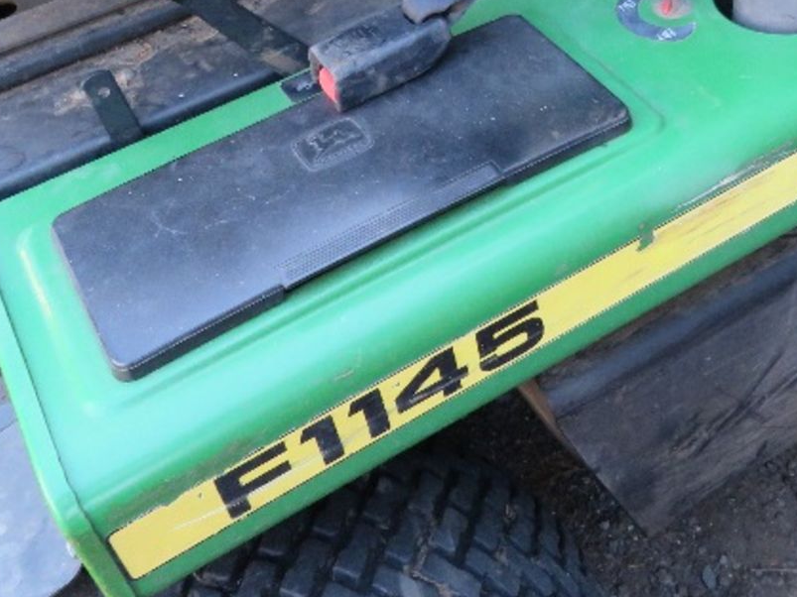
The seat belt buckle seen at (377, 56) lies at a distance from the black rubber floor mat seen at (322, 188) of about 0.113 meters.
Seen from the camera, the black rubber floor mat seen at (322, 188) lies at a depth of 1.115 meters.
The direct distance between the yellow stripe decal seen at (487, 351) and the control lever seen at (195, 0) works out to 0.322 meters.
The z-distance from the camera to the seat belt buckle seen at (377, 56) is 1.172 meters.
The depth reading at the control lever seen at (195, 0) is 1.153 meters.
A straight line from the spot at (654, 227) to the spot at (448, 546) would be 0.307 meters long.
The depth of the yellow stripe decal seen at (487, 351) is 1.124 meters.
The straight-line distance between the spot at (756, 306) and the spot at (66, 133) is 0.560 meters.
